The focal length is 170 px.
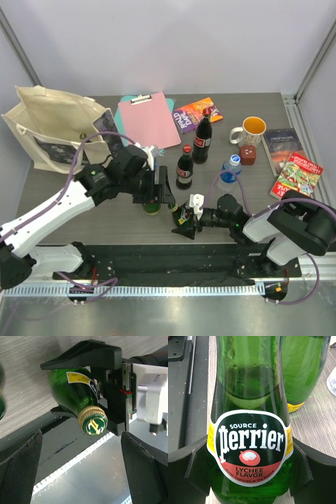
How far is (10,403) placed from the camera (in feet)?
0.96

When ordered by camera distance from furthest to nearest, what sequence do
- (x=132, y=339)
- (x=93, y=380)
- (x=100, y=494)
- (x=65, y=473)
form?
(x=100, y=494) > (x=65, y=473) > (x=132, y=339) > (x=93, y=380)

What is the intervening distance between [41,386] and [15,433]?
0.10 m

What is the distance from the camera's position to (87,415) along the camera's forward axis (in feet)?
0.54

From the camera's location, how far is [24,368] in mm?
282

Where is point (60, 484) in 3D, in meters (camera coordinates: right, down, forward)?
(-0.059, 0.161, 0.432)

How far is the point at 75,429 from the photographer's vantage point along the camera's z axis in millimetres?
393

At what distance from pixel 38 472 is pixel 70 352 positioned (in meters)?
0.26

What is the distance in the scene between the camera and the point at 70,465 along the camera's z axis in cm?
42.6

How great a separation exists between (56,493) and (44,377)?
0.954 ft

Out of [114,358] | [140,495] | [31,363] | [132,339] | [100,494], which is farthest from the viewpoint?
[100,494]

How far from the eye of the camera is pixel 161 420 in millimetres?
168

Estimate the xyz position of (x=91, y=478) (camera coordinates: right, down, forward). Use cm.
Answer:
(2.1, 16.7, 49.4)

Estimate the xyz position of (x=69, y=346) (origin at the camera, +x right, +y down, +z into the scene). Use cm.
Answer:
(-2.7, -13.5, 31.0)

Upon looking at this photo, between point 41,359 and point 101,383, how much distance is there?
0.11m

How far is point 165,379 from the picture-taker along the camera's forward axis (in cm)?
16.1

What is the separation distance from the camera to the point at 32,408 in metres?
0.32

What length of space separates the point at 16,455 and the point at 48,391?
0.797 feet

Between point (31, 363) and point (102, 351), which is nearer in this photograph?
point (102, 351)

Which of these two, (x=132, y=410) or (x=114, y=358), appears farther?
(x=132, y=410)

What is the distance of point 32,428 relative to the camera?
13.43 inches

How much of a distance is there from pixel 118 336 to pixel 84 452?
0.922ft

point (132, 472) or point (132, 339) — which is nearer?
point (132, 472)
